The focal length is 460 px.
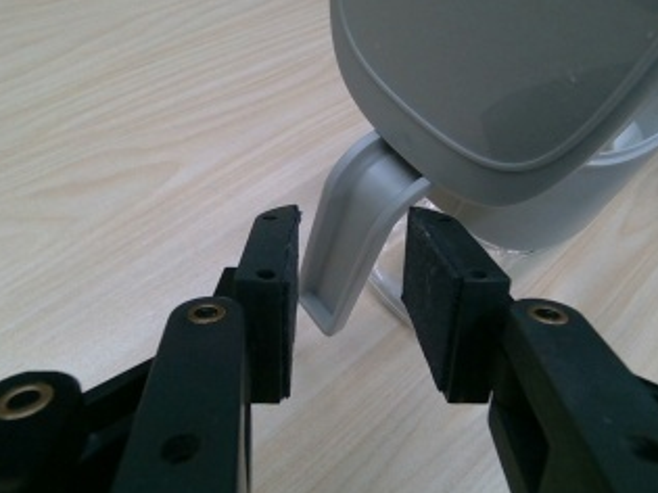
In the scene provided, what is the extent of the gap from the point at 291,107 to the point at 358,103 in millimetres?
156

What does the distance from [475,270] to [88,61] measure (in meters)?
0.27

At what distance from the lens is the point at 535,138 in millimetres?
84

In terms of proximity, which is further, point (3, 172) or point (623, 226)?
point (623, 226)

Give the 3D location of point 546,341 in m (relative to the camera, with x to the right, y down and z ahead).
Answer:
(0.033, 0.014, 0.068)

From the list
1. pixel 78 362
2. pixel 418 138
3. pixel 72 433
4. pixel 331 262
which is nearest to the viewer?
pixel 72 433

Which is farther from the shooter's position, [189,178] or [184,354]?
[189,178]

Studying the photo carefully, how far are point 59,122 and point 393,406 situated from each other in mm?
216

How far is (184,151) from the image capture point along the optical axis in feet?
0.77

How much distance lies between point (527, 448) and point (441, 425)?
10.9 centimetres

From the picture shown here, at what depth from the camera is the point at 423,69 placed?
0.10m

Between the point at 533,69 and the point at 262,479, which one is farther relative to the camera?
the point at 262,479

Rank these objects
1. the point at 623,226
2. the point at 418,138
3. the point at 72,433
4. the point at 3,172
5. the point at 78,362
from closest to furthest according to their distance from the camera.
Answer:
the point at 72,433, the point at 418,138, the point at 78,362, the point at 3,172, the point at 623,226

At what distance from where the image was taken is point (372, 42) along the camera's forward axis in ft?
0.35

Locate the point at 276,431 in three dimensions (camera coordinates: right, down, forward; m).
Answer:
(-0.019, 0.066, 0.160)

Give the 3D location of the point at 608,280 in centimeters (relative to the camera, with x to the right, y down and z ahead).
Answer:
(13.8, 1.7, 22.3)

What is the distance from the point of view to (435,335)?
88 millimetres

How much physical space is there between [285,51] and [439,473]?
0.26 meters

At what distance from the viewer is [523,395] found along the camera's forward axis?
0.238 ft

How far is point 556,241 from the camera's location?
131mm

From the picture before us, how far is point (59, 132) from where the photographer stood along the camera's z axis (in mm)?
228

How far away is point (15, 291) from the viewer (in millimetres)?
176
